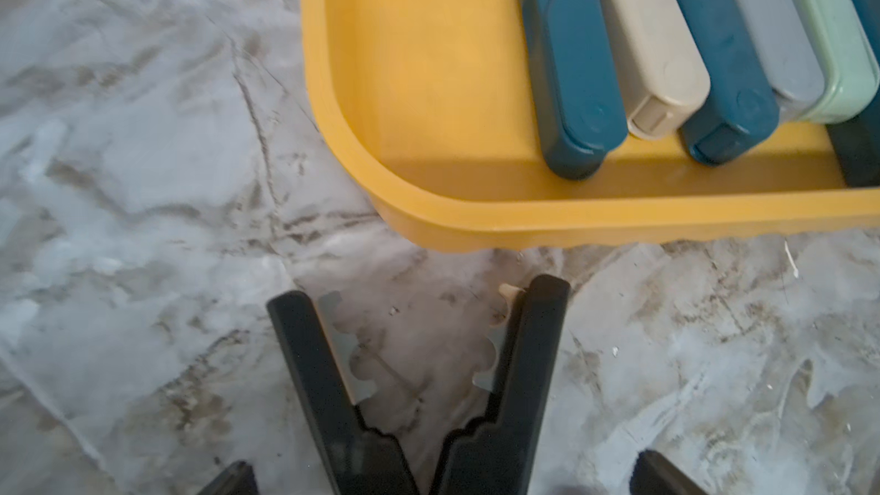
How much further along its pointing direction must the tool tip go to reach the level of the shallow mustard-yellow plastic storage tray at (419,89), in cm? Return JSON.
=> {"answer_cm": 14.2}
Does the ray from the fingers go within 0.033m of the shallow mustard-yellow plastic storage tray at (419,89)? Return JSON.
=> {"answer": false}
